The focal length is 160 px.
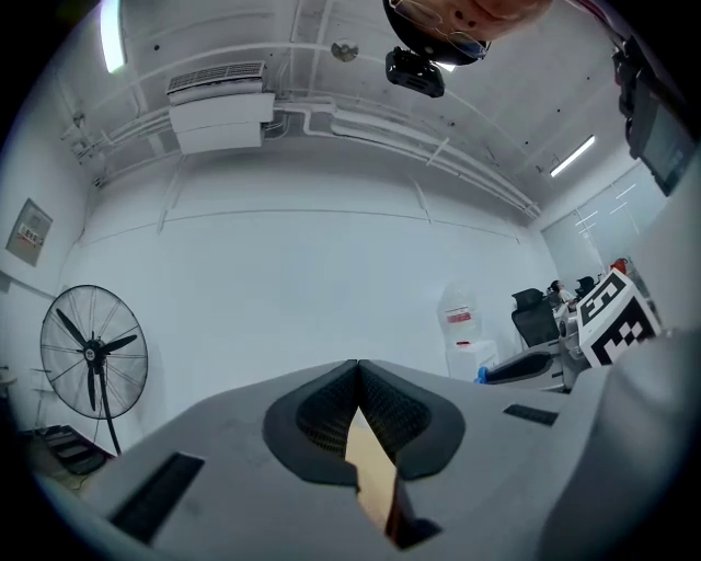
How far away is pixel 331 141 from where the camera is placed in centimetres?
169.9

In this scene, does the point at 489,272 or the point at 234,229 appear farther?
the point at 489,272

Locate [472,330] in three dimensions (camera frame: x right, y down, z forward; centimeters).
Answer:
(87.2, 37.2, 103.4)

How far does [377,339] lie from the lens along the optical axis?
106.8 cm

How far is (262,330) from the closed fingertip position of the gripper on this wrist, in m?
0.993

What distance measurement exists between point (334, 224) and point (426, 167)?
2.068 m

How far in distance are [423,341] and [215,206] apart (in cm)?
198.8

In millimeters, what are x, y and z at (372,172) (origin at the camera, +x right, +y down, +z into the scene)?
(221, -1249, 1715)

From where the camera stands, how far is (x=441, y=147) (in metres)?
1.337

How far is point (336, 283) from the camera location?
112.7 centimetres

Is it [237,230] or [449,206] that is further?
[449,206]

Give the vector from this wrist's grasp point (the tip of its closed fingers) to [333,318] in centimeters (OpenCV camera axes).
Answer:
(-13.9, 19.4, 92.9)

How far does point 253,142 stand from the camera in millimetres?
1128

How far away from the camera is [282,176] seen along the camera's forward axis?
134.2 centimetres

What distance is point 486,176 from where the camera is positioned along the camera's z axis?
5.728 feet

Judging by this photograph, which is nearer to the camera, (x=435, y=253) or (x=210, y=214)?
(x=210, y=214)

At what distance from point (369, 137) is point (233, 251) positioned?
1.516 meters

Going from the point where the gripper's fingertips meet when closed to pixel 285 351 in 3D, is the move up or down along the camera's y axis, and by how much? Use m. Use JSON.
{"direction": "down", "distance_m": 0.369}

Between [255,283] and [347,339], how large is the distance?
69.4 centimetres

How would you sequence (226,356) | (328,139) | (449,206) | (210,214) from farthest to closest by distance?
(449,206) → (328,139) → (210,214) → (226,356)

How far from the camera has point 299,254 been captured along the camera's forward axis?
44.25 inches

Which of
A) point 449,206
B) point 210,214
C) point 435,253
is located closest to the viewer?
point 210,214

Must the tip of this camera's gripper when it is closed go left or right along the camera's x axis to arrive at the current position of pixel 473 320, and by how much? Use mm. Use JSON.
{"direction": "right", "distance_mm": 874}

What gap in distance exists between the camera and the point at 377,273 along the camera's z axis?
1.242 m

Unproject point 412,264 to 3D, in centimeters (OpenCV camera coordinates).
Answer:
(50.2, -13.2, 137.1)

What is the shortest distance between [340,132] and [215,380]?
81.77 inches

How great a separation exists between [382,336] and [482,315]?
1.169 metres
